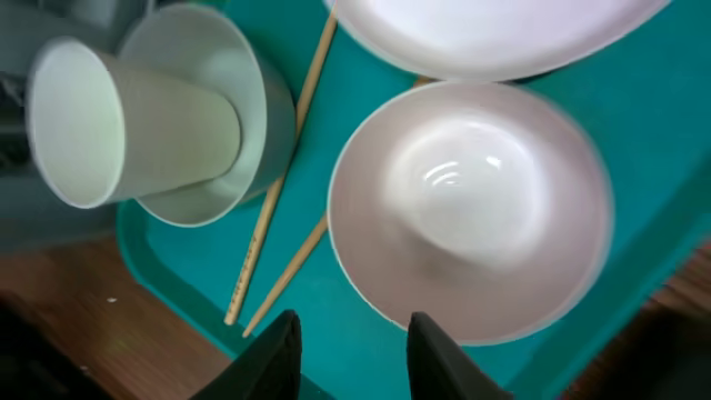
Comparing the point at 240,342 and the small white dish near 472,206, the more distant object is the point at 240,342.
Of the point at 257,132 and the point at 356,208, the one with the larger depth is the point at 257,132.
The distance between the lens and the point at 61,186 is 7.1 inches.
As the crow flies, the small white dish near 472,206 to the point at 632,36 is 4.3 inches.
Between the point at 369,226 and the point at 292,19, the one closer to the camera is the point at 369,226.
The distance of the point at 61,186 from the point at 240,342 is about 5.9 inches.
Looking through the camera, the point at 632,36 is about 6.6 inches away.
